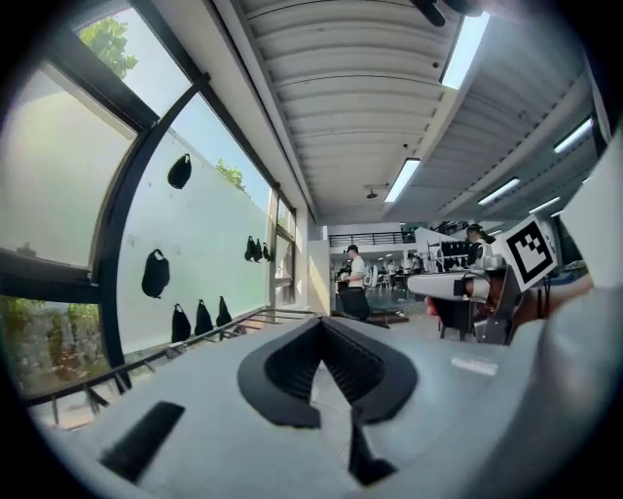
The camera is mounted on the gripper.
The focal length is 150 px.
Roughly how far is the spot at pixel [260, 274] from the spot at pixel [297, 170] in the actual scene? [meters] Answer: About 1.52 meters
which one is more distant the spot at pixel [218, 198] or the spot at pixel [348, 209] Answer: The spot at pixel [348, 209]
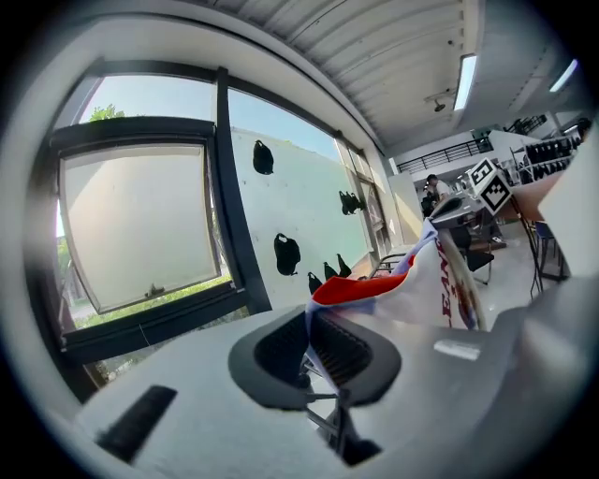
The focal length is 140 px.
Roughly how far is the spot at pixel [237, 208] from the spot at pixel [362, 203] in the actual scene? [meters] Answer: About 1.61 meters
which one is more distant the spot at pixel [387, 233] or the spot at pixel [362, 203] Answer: The spot at pixel [387, 233]
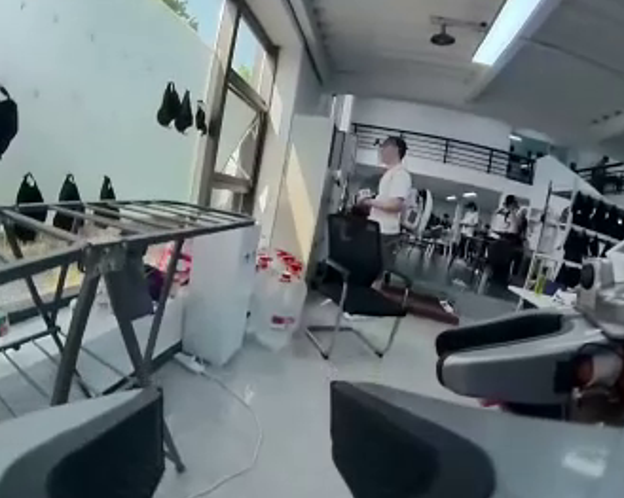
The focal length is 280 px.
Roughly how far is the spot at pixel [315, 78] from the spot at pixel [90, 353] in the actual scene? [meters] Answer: About 3.49 meters
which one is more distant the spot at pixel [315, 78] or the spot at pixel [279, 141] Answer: The spot at pixel [315, 78]
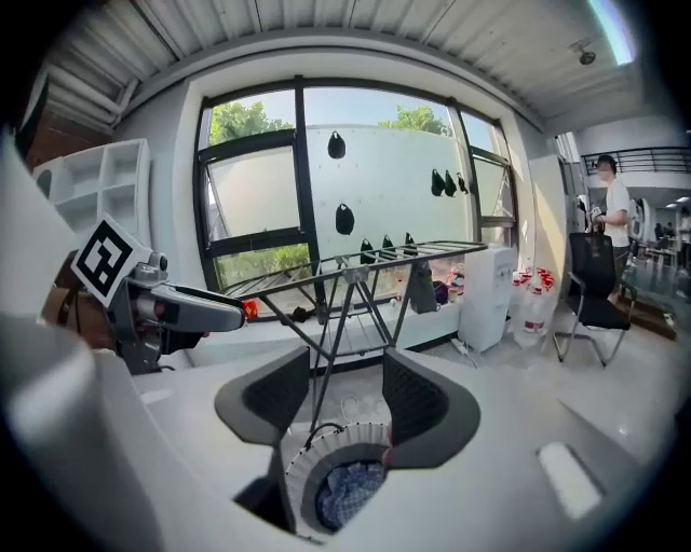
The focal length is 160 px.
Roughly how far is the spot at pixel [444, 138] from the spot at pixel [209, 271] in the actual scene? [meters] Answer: About 2.52 meters
